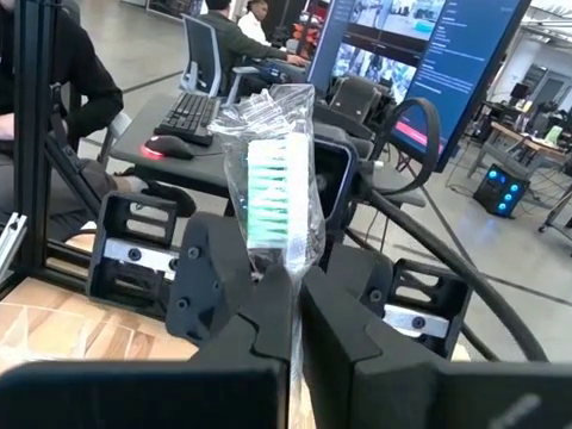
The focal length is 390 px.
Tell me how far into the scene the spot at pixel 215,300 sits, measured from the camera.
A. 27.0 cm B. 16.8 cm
B.
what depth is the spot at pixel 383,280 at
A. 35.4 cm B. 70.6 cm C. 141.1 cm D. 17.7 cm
D.
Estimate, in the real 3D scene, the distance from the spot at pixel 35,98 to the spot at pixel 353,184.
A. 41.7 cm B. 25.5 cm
A.
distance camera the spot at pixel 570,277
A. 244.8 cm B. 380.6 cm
B.
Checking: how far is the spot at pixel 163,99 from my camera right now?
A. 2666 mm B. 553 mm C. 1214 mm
C.
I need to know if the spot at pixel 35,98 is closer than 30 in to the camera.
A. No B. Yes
B.
